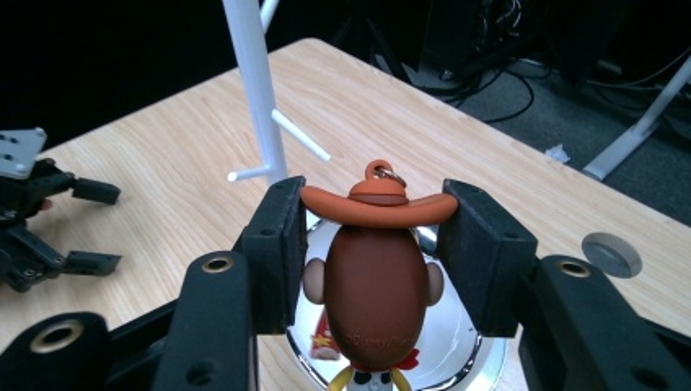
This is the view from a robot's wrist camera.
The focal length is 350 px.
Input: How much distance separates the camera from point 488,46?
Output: 157.3 centimetres
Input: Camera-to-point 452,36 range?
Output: 147.7 centimetres
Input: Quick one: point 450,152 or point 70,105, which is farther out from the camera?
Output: point 70,105
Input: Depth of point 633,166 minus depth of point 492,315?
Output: 120.0 centimetres
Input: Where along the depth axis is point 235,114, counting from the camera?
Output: 48.5 centimetres
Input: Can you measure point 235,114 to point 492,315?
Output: 46.6 centimetres
